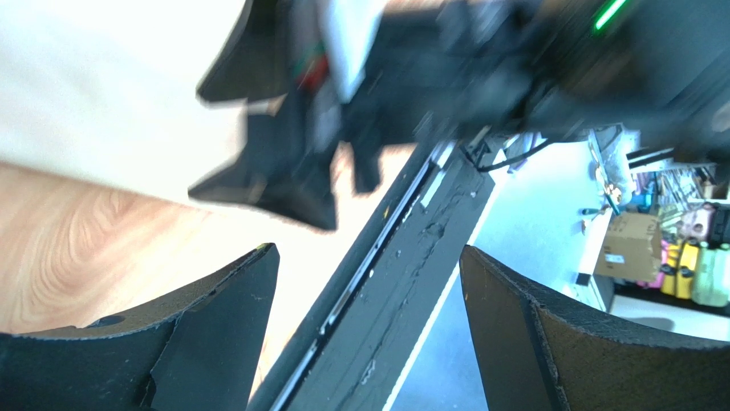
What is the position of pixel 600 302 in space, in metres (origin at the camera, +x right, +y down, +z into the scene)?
(0.524, 0.213, 0.834)

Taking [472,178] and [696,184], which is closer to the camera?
[472,178]

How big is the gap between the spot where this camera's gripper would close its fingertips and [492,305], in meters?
0.055

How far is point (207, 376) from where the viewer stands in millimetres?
86

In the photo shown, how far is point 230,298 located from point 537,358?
0.077m

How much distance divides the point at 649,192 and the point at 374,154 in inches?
164.18

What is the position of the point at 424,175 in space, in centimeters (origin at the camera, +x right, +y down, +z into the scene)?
(6.4, -4.0, 44.4)

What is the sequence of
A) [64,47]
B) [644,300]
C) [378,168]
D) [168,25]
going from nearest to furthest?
[378,168], [64,47], [168,25], [644,300]

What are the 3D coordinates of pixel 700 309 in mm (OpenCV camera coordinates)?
(3127, 951, 3468)

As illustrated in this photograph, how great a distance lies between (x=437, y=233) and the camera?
0.455m

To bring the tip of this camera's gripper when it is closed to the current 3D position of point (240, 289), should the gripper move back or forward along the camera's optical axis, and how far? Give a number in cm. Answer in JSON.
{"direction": "back", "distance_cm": 4.3}

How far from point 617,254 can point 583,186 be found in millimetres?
3085

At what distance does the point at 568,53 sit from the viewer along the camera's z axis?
11.9cm

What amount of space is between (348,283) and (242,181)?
9.46 inches

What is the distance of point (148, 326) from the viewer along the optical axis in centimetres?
6.9

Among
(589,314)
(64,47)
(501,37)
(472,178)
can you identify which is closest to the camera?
(589,314)

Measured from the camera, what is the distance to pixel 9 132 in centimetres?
20.2

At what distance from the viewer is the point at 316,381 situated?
35.1 cm

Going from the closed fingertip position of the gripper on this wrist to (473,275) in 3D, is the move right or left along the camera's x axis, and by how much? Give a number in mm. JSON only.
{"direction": "right", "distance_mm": 37}

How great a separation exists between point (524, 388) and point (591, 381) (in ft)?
0.097

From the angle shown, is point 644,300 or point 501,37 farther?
point 644,300

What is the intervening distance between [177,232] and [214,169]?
53 mm

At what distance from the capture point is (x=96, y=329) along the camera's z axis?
0.066 metres

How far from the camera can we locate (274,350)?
0.321 meters

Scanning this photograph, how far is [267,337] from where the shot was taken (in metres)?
0.315

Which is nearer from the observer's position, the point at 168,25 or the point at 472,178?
the point at 168,25

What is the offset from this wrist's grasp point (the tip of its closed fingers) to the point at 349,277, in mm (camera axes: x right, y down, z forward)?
(-21, 50, 228)
